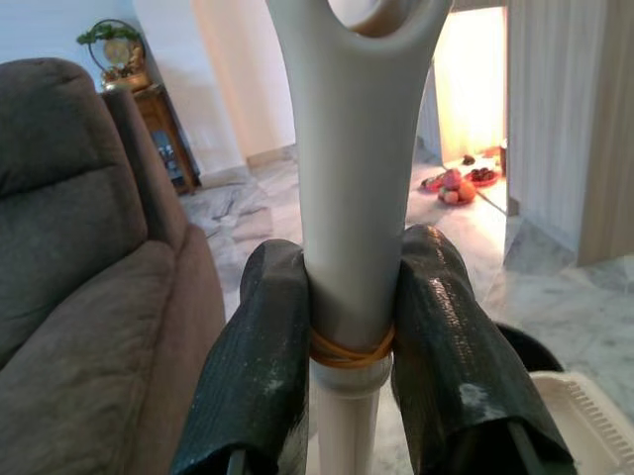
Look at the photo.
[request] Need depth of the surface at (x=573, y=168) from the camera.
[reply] 1182 mm
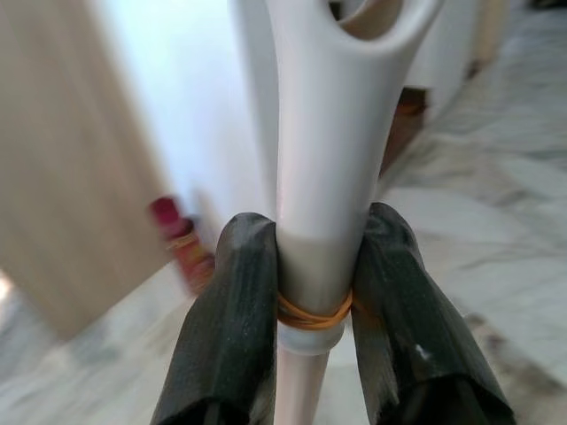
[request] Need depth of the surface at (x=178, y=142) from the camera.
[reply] 899 mm
